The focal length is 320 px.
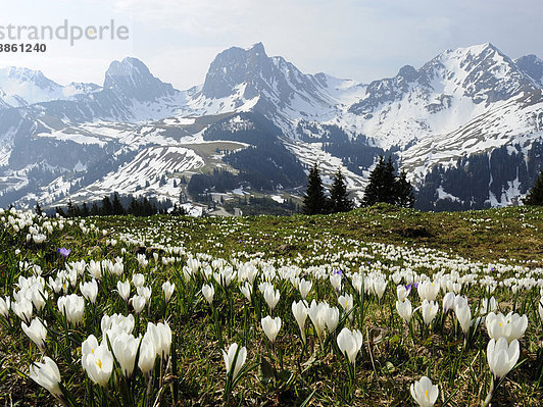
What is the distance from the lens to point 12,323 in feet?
9.03

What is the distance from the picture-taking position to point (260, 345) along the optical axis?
2.46 meters

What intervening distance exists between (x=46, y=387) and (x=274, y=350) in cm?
127

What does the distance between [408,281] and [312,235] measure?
14.3 metres

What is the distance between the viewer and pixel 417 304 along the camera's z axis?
3.80m

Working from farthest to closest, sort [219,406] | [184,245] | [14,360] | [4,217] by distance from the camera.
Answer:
[184,245]
[4,217]
[14,360]
[219,406]

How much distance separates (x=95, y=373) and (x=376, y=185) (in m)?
60.2

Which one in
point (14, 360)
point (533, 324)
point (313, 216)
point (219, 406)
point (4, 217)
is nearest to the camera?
point (219, 406)

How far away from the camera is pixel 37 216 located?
932 centimetres

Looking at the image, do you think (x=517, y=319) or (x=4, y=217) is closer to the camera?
(x=517, y=319)

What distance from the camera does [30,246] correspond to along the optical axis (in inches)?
244

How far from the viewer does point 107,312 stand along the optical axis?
2.85 m

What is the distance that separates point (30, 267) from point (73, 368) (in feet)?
9.78

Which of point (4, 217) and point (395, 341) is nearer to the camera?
point (395, 341)

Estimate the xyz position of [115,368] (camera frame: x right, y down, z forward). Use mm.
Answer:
(-705, 753, 1500)

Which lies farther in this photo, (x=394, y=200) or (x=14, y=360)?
(x=394, y=200)

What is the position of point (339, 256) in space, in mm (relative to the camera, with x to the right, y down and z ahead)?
(2634, 2060, 12382)

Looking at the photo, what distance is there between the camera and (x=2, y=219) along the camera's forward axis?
6980 millimetres

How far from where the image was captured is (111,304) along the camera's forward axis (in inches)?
114

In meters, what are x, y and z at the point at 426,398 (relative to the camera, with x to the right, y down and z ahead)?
(0.72, 0.91, 1.48)

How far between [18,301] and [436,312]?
3.16 m

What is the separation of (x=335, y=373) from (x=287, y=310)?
103cm

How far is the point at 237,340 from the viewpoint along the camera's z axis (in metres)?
2.49
